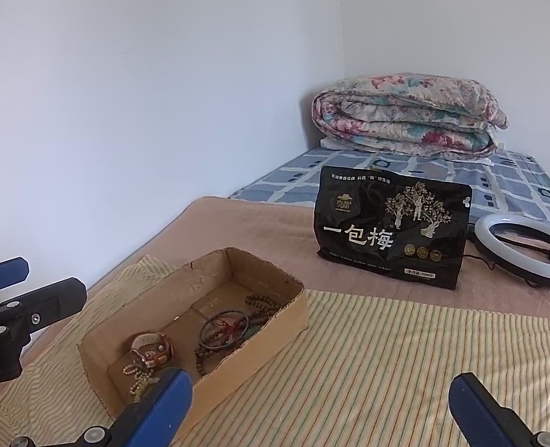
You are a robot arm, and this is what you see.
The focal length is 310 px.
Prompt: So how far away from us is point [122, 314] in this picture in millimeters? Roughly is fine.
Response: 366mm

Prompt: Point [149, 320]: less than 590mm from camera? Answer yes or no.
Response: Yes

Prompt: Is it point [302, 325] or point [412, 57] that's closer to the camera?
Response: Point [302, 325]

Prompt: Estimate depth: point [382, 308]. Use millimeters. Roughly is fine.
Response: 379mm

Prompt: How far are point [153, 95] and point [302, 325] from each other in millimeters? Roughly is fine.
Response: 603mm

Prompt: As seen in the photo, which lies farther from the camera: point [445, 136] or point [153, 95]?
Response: Point [445, 136]

